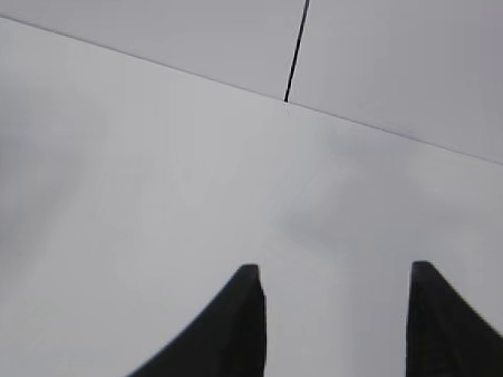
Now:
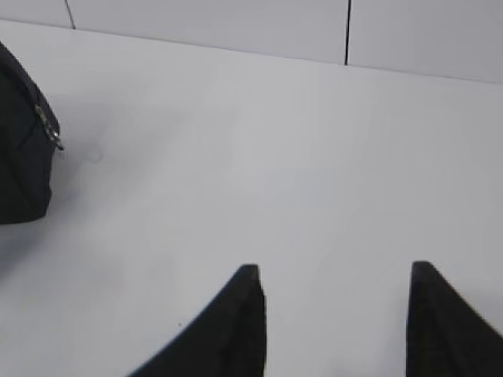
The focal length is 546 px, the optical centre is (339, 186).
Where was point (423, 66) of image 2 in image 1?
[371, 116]
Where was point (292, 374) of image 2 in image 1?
out of view
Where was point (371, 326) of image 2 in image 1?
out of view
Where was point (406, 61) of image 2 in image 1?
[354, 109]
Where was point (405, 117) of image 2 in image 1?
[343, 190]
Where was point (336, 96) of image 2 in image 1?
[271, 151]
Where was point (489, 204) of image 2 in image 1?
hidden
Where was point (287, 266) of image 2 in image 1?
out of view
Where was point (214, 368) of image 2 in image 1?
on the gripper
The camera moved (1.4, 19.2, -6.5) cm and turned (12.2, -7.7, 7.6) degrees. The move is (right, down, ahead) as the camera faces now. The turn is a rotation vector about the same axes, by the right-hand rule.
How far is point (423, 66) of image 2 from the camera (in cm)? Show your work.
Match in image 1: (371, 116)
Lens distortion: small
Without the rotation = (371, 116) rotated by (-12.2, 7.7, -7.6) degrees = (443, 224)
Parallax in y = 224 - 66 = 158 px
Pixels from centre = 224 - 186 = 38 px
Depth = (focal length × move down - pixels from centre × move ahead) / parallax = (546 × 19.2 - 38 × (-6.5)) / 158 = (10483.2 - (-247)) / 158 = 10730.2 / 158 = 67.9 cm
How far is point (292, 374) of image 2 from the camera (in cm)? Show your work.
Match in image 1: out of view, so can't triangulate
Depth ≈ 38.2 cm
